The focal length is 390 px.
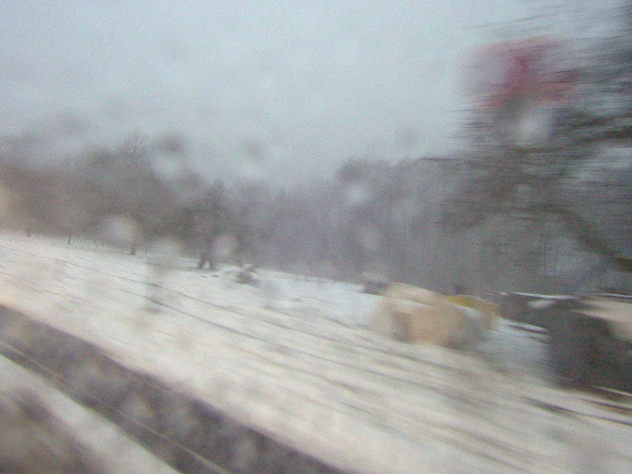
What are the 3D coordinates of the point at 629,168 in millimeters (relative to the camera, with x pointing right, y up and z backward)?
(2958, 622, -3706)

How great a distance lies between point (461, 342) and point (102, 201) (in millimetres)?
25266

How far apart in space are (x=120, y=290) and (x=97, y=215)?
22.4m

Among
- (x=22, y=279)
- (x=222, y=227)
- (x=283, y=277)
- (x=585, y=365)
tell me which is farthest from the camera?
(x=283, y=277)

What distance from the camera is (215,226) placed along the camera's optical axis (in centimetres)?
2374

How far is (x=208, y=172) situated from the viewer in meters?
1.20

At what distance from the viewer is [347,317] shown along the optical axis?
11.0m

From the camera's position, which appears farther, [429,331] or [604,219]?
[429,331]

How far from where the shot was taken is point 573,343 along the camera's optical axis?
593cm

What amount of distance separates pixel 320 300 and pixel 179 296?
721 centimetres

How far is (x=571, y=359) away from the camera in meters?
5.89

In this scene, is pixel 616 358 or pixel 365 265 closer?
pixel 616 358

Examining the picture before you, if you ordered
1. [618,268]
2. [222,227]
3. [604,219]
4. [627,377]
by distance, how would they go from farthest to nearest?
[222,227] > [618,268] > [627,377] > [604,219]

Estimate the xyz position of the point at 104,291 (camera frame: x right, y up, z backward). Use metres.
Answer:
(-3.68, -0.92, -6.75)

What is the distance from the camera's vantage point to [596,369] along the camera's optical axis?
5.51 metres

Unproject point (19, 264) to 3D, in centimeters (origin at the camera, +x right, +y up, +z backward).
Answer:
(-687, -63, -898)

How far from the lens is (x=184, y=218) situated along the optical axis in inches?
923

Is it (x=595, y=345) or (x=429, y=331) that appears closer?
(x=595, y=345)

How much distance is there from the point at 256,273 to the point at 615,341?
15.1 m

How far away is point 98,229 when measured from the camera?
24796 millimetres

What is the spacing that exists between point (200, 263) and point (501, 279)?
24402mm

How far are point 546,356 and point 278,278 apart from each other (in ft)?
62.8

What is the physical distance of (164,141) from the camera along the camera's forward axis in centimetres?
114
